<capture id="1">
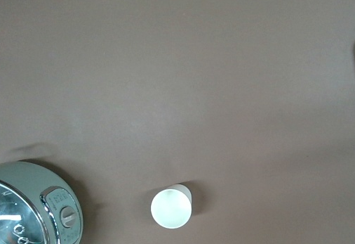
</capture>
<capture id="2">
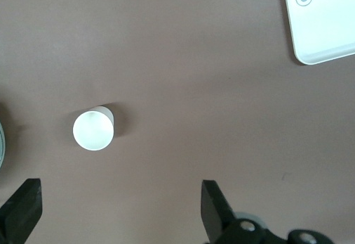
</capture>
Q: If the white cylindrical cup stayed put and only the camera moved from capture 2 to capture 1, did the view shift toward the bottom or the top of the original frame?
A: the top
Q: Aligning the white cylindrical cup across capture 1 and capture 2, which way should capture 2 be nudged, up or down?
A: down
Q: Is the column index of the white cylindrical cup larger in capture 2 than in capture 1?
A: no
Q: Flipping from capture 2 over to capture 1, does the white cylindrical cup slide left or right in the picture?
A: right
